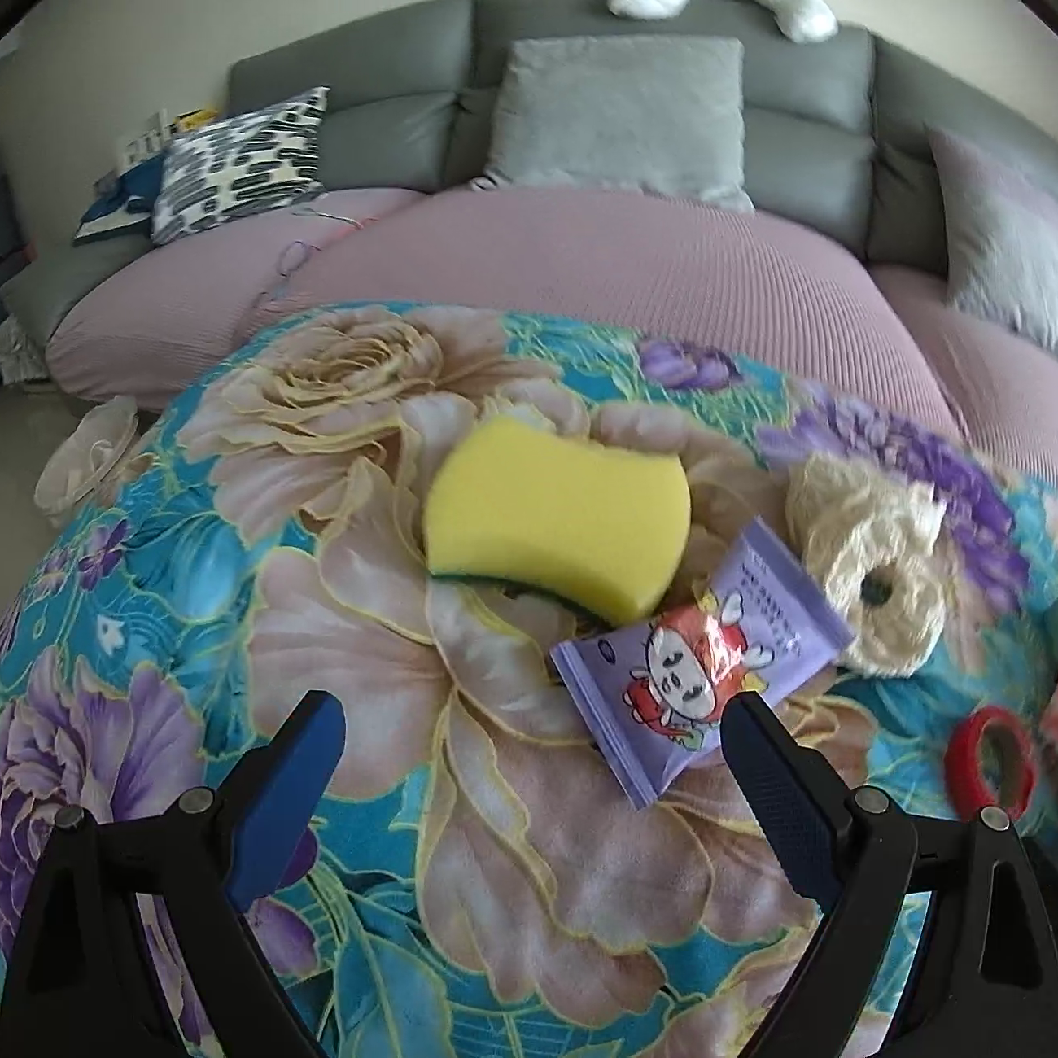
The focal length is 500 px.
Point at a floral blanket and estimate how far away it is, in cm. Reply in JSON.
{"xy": [488, 902], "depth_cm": 13.6}
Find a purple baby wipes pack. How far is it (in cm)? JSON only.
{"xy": [651, 688], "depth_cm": 15.5}
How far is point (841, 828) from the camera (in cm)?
6.1
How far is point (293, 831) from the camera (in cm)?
7.9
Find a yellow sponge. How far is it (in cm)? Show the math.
Location: (588, 523)
Edges: (431, 489), (683, 550)
Span in the image = √((683 − 431)² + (550 − 489)²) = 259 px
True span ≈ 9.7 cm
Distance = focal length × true span ÷ span in the image = 500 × 9.7 ÷ 259 = 18.7 cm
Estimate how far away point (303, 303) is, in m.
0.42
